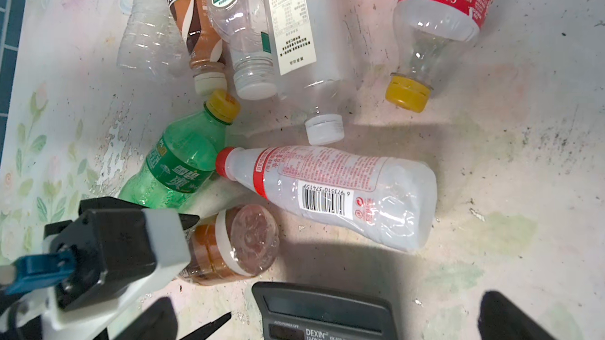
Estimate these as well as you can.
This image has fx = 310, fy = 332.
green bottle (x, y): <171, 170>
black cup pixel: Not in this picture.
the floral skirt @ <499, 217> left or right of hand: Not in frame.
